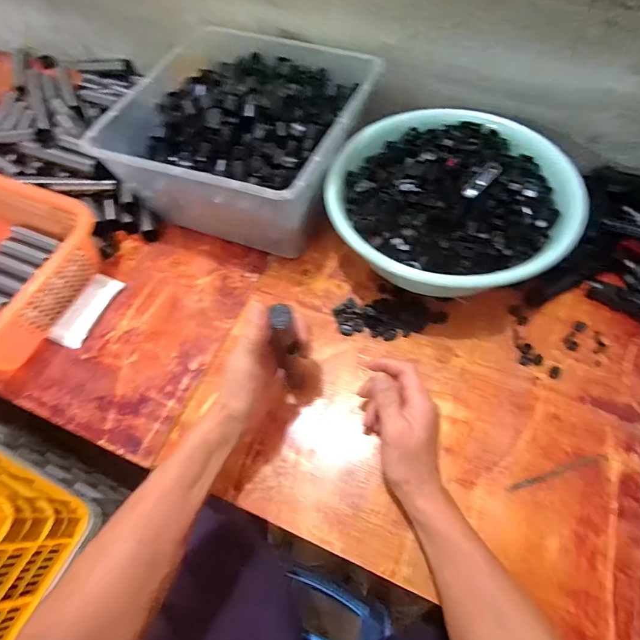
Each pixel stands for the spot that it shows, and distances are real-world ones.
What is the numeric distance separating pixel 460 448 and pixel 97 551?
36.3 centimetres

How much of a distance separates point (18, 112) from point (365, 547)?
934 mm

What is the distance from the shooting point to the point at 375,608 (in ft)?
2.789

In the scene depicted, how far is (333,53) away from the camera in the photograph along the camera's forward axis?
537 mm

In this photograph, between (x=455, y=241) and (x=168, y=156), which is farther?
(x=168, y=156)

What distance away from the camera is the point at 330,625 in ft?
2.798

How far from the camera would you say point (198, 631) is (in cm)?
47.4

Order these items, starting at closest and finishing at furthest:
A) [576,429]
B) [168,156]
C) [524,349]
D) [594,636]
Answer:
[594,636], [576,429], [524,349], [168,156]

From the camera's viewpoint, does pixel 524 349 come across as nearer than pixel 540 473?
No

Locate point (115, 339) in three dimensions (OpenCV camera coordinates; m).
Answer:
(-0.274, 0.027, 0.506)

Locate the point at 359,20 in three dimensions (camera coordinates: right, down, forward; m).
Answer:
(0.056, -0.421, 0.530)

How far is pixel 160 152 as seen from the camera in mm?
514

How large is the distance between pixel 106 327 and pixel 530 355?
0.554 meters

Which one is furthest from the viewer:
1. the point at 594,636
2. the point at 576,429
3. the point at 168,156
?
the point at 168,156

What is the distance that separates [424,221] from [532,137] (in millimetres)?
195

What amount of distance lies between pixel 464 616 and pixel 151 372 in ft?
1.387

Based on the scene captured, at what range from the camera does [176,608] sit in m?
0.481

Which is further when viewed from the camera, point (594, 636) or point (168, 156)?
point (168, 156)

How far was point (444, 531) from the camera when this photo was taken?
0.326 m

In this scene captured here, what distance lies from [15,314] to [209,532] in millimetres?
374

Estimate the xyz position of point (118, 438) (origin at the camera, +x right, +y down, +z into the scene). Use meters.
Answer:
(-0.239, 0.142, 0.443)

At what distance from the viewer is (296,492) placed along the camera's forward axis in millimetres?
400

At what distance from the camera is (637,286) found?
469 mm
